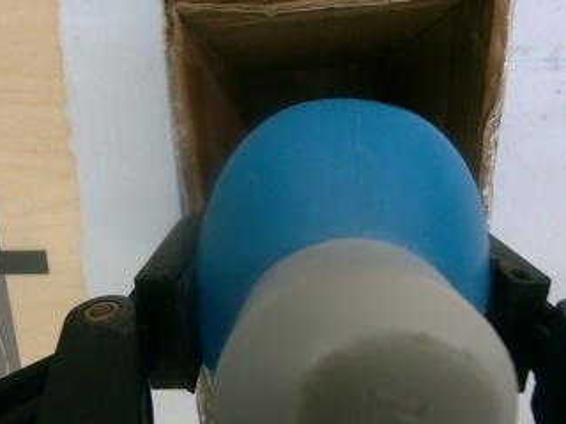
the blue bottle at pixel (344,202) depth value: 0.07 meters
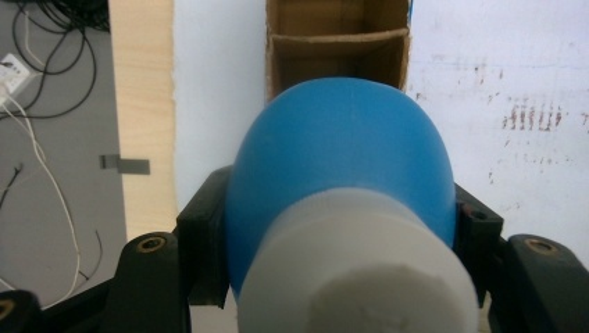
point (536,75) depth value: 0.37 meters
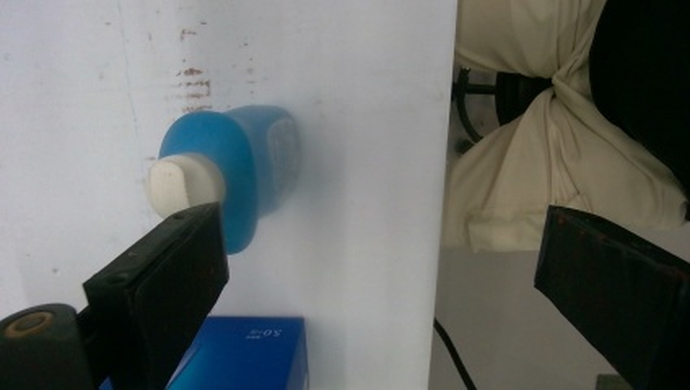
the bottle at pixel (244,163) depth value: 0.18 meters
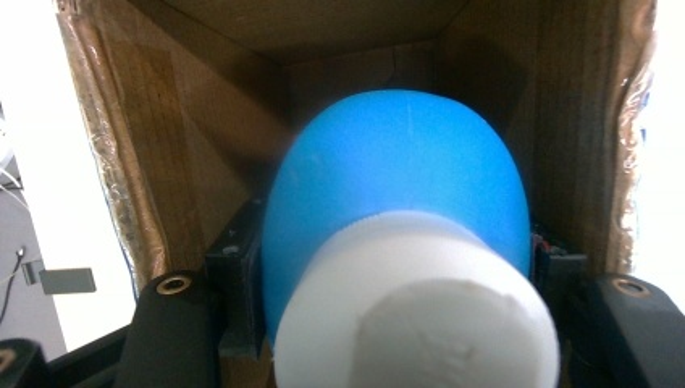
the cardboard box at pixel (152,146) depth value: 0.08 meters
